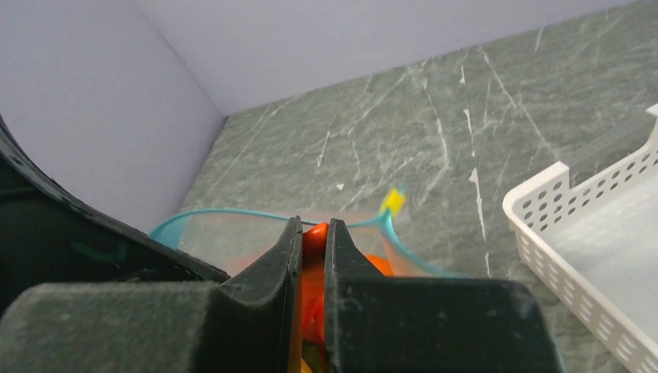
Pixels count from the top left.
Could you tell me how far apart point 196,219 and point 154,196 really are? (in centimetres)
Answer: Around 10 centimetres.
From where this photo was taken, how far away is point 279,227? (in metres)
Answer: Around 0.48 metres.
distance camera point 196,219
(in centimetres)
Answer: Around 57 centimetres.
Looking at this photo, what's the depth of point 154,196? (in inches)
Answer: Around 24 inches.
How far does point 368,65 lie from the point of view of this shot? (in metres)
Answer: Around 0.63 metres.
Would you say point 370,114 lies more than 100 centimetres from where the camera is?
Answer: Nope.
